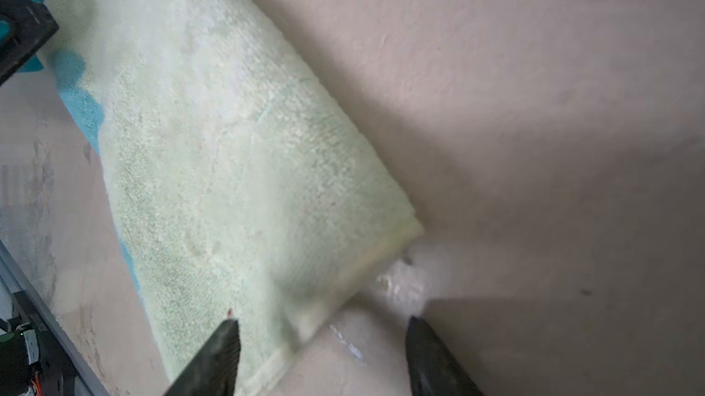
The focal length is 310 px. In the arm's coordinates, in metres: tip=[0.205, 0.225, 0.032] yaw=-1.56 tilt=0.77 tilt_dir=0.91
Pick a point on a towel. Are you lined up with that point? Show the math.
Towel: at (262, 211)
Spot straight below the gripper: (354, 313)
Offset right in the image ≈ -0.023 m
Offset up in the image ≈ 0.035 m
Image right, in the arm's axes = (cos(yaw), sin(yaw)) = (cos(-1.56), sin(-1.56)) = (0.011, -1.000)
Image up, in the arm's axes = (-sin(yaw), cos(yaw)) = (1.000, 0.011)
Move = offset right × image right + offset up × image up = -0.023 × (0.011, -1.000) + 0.035 × (1.000, 0.011) = (0.035, 0.023) m
New position = tip + move = (0.205, 0.225) + (0.035, 0.023) = (0.240, 0.248) m
Length of the move = √(0.035² + 0.023²) = 0.042 m
Lined up (within 0.02 m)? 0.042 ≥ 0.02, so no
